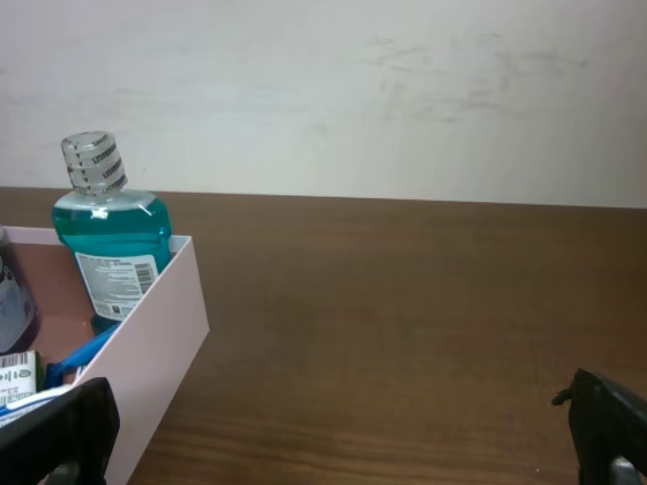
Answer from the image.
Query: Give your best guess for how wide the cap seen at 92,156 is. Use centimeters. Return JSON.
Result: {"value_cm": 3.2}
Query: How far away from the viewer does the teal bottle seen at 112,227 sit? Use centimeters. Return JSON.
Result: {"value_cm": 28.1}
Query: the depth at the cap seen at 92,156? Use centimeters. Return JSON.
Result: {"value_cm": 26.7}
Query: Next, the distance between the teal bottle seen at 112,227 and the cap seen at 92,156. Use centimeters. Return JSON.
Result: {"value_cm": 4.5}
